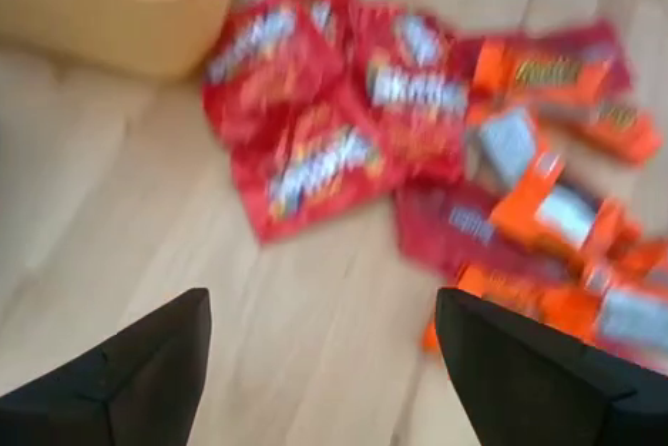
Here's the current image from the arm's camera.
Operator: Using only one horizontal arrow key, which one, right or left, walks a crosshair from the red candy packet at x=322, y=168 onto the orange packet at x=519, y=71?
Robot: right
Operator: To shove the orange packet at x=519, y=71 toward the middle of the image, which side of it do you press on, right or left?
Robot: right
